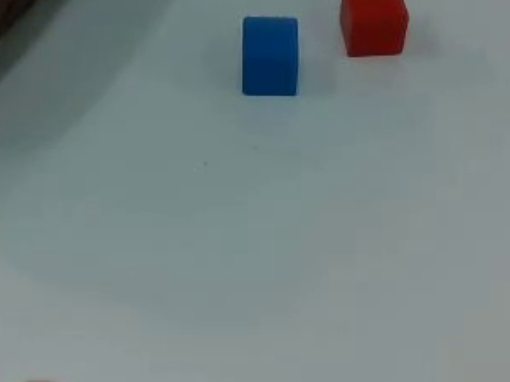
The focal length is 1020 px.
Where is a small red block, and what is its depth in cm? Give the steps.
Location: (372, 4)
Edge pixels: (340, 20), (407, 16)
Span in the image = sqrt((407 - 340)^2 + (20 - 16)^2) = 67 px
True span ≈ 3.5 cm
Distance = focal length * true span / span in the image = 1020 * 3.5 / 67 = 53.3 cm
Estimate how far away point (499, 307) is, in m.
0.45
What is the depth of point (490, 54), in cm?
54.8
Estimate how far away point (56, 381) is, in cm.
43.5
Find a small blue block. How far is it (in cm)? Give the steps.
Location: (271, 37)
Edge pixels: (270, 17), (270, 95)
Span in the image = 95 - 17 = 78 px
True span ≈ 4.0 cm
Distance = focal length * true span / span in the image = 1020 * 4.0 / 78 = 52.3 cm
